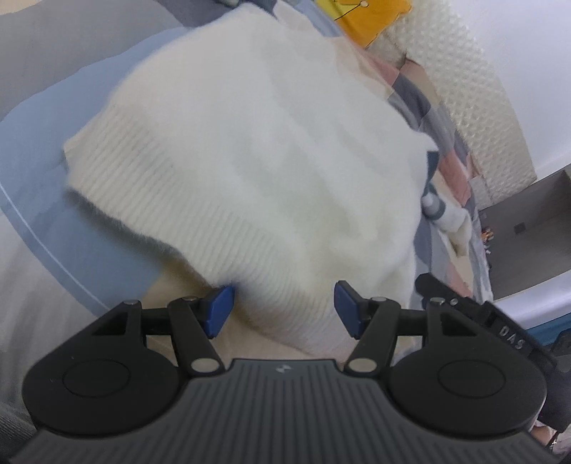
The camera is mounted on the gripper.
In camera coordinates, point x=513, y=252 has a depth of 1.368 m.
Point x=160, y=27 sits 0.227 m from the camera.
The depth gap between point x=441, y=254 and the farther point x=389, y=15 is 0.236 m.
Of point x=56, y=200 and point x=482, y=71, the one sitting further away is point x=482, y=71.
